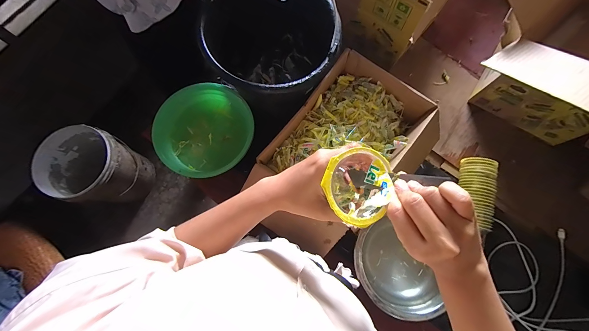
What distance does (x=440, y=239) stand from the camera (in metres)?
0.195

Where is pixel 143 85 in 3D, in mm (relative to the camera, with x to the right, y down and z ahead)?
(-807, -432, 1329)

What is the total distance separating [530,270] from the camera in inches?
22.86

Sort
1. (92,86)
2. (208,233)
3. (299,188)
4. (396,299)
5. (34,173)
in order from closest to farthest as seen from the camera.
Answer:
(299,188) → (208,233) → (396,299) → (34,173) → (92,86)

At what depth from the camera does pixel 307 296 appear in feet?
0.858

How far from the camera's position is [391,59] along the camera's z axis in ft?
2.177

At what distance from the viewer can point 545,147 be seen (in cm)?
64.0

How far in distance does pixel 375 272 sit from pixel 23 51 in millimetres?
1310

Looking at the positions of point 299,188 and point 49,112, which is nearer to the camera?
point 299,188

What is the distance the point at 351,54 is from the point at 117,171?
3.283 feet

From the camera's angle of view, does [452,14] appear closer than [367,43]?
No

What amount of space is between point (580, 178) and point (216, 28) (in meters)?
0.923

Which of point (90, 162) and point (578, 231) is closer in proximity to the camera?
point (578, 231)

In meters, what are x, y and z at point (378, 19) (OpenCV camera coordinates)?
(0.199, -0.347, 0.587)

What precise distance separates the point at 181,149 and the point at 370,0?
1.858 feet

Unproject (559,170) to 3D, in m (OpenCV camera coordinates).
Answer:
(0.660, 0.014, 0.617)

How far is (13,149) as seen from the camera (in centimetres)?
104.0

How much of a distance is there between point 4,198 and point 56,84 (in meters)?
0.676

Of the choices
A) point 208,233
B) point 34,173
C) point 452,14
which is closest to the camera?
point 208,233

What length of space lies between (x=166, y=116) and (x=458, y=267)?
636 mm

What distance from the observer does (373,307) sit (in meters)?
0.525

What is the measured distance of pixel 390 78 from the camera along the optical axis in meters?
0.579

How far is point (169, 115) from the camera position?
60.8 centimetres
